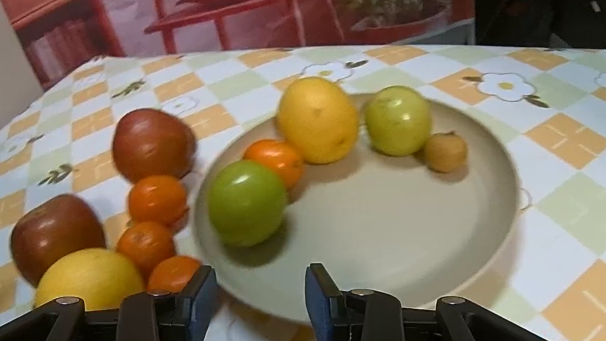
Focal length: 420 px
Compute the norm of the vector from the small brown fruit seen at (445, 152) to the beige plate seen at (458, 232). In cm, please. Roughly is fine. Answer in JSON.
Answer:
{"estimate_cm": 5}
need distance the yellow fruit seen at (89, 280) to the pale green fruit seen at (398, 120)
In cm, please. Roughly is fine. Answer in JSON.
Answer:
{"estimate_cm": 20}
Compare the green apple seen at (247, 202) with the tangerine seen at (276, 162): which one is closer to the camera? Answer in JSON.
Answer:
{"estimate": "green apple"}
